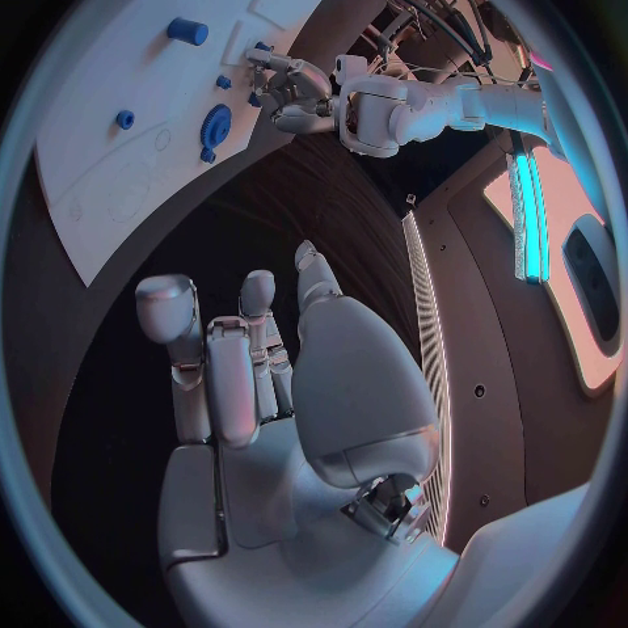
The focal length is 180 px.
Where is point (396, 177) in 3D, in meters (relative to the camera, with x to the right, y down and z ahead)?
(1.311, -1.716, 2.303)

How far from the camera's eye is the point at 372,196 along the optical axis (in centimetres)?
209.5

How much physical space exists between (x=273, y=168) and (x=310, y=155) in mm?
609

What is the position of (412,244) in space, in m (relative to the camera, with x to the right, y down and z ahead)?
(1.399, -0.788, 2.221)

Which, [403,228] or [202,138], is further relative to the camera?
[403,228]

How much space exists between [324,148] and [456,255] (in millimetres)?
1793

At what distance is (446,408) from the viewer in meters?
1.107

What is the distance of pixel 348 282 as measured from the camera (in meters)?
1.202

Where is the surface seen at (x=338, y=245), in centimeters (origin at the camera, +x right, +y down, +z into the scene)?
(18.6, -40.5, 126.9)

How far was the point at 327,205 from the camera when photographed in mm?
1357

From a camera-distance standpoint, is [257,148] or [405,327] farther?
[405,327]

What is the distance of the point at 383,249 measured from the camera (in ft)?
5.632

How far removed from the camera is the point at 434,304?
5.236 ft

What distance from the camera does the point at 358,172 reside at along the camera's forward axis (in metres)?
2.108

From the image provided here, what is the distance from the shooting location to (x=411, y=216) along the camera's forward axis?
2.460m

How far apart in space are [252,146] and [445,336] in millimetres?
1784

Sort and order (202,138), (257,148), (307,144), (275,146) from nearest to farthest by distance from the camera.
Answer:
(202,138)
(257,148)
(275,146)
(307,144)

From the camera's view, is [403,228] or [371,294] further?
[403,228]

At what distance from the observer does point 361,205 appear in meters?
1.751

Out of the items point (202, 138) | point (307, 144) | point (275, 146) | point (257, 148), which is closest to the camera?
point (202, 138)

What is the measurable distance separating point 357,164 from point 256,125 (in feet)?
8.138

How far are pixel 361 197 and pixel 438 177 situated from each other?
156.0 centimetres

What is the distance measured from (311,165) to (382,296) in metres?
1.151
